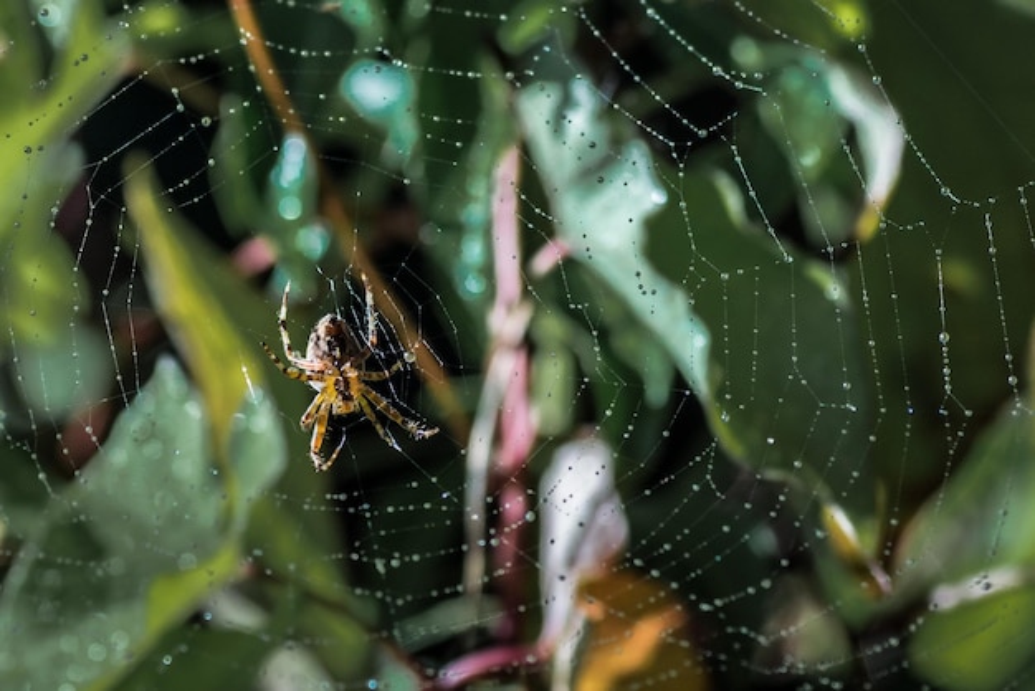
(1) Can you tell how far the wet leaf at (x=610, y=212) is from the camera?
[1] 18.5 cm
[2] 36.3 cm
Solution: [1]
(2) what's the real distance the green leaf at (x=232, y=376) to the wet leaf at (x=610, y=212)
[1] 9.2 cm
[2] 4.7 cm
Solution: [2]
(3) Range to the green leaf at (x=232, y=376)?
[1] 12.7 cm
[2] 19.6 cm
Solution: [2]
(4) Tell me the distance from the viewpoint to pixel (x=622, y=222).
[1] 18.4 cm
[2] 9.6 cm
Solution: [1]
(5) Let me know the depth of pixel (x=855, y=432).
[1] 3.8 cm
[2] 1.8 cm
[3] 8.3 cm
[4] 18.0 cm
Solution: [4]
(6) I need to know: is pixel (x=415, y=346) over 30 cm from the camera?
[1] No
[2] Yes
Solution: [1]
